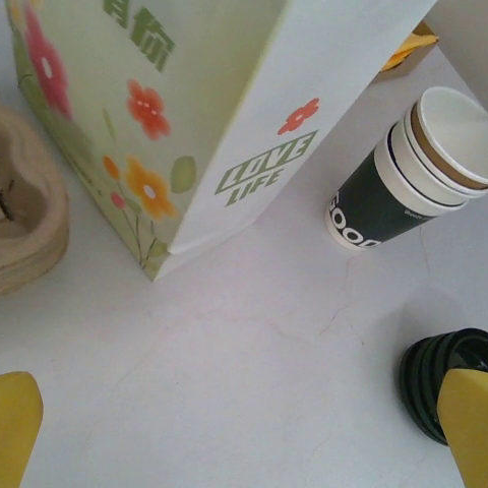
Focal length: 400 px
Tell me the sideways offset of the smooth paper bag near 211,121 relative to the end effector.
Left: 1.1 cm.
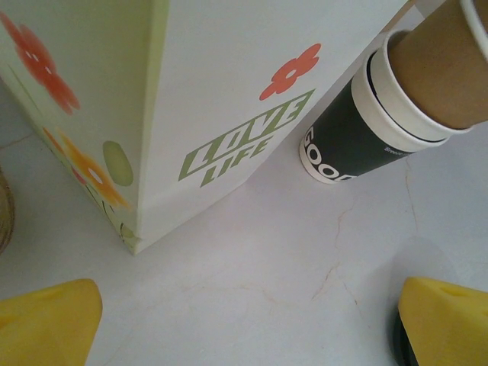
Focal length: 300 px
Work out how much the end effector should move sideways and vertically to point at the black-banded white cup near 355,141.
Right: 8.2 cm, up: 0.1 cm.
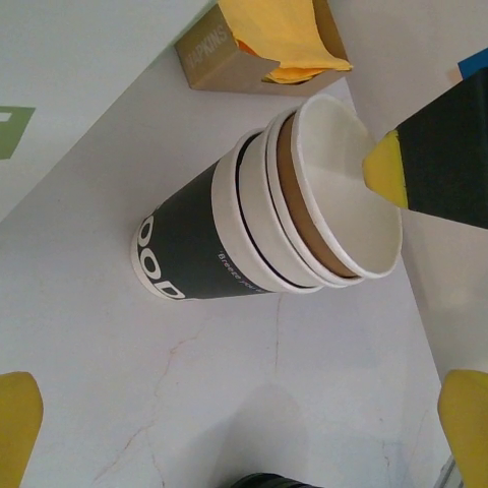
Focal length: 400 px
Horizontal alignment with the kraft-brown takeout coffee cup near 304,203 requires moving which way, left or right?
Right.
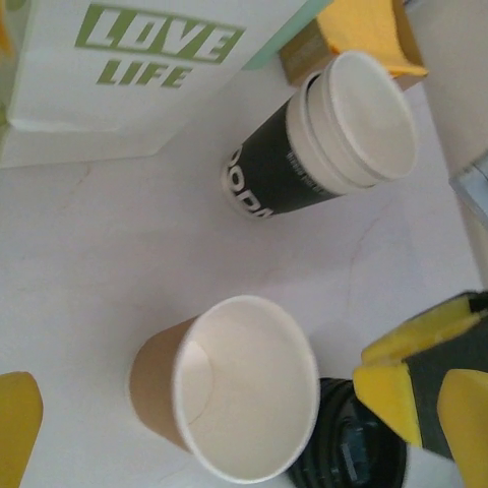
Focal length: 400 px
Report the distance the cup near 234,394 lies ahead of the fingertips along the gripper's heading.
12.5 cm.
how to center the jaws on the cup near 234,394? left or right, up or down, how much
Left: 0.1 cm, down: 13.2 cm.
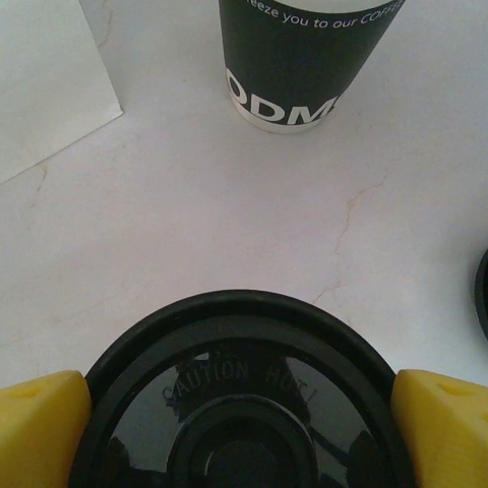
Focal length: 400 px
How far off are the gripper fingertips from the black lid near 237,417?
1.2 cm.
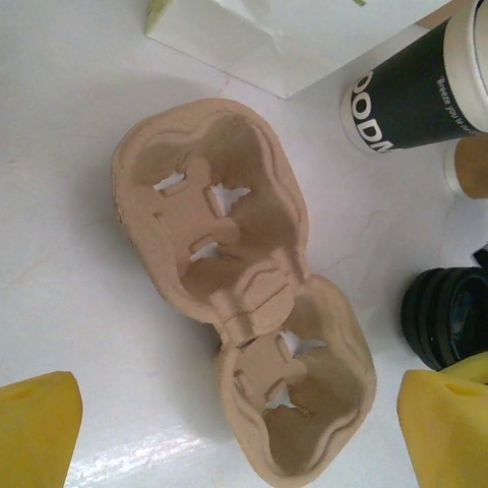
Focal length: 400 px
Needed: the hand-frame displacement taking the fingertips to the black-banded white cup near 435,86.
Right: 12.6 cm, up: 5.3 cm, forward: 20.1 cm.
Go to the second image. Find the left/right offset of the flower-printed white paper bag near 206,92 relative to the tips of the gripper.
Left: 1.1 cm.
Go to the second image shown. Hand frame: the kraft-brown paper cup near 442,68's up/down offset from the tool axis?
Up: 5.7 cm.
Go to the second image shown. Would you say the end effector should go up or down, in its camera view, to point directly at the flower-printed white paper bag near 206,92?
Up.
